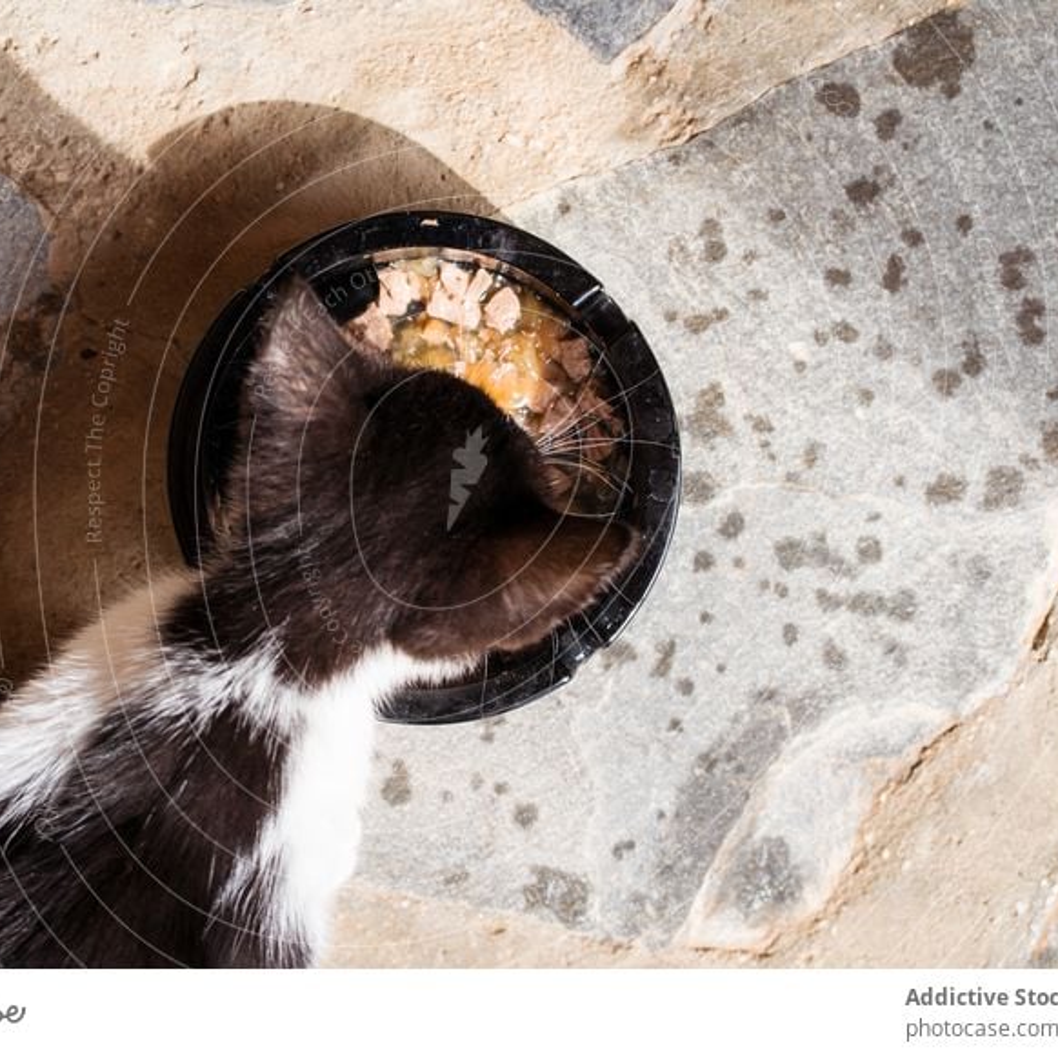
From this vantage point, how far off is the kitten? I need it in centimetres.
36.0
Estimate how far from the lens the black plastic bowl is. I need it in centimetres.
39.6
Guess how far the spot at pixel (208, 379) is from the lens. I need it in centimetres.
38.3
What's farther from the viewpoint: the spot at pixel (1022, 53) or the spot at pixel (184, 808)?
spot at pixel (1022, 53)
